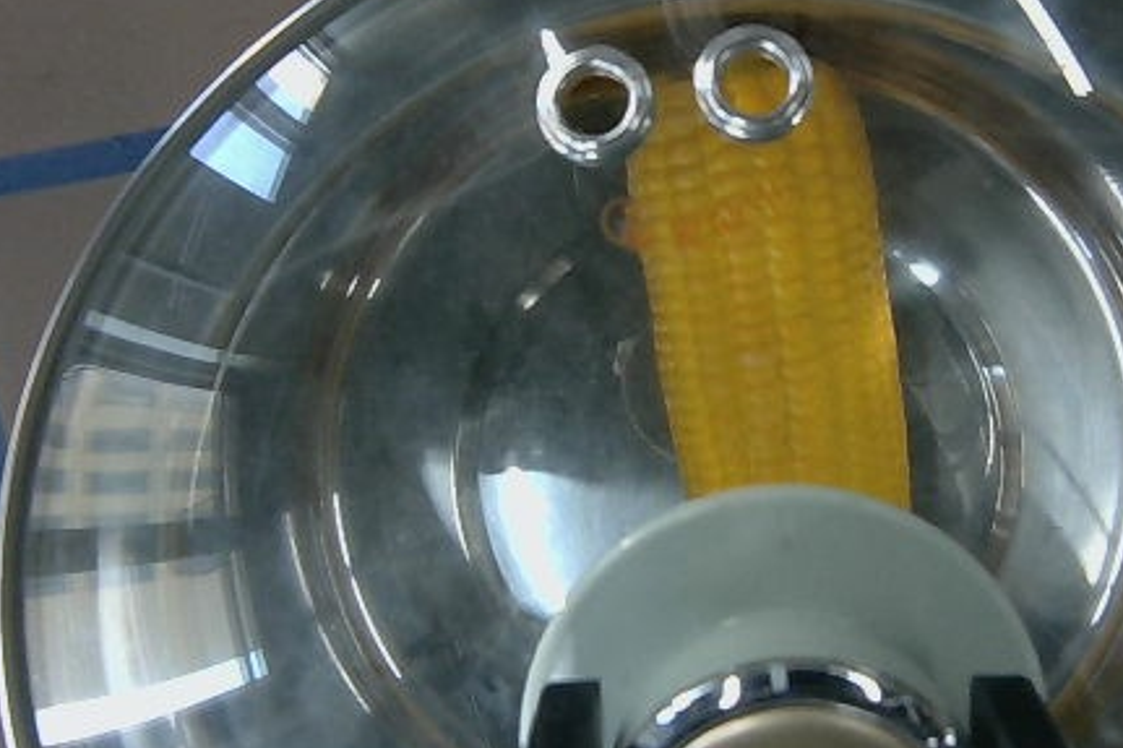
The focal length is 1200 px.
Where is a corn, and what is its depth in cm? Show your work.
Position in the image: (754, 235)
Opposite edges: (652, 311), (884, 281)
Size in pixels = √((884 − 652)² + (311 − 281)²) = 234 px
Physical size ≈ 4.6 cm
Distance from the camera = focal length × physical size ÷ size in pixels = 1200 × 4.6 ÷ 234 = 23.6 cm
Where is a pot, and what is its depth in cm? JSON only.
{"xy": [360, 389], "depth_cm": 23.9}
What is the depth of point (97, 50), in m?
0.313
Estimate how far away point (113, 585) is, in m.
0.200
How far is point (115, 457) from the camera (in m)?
0.195
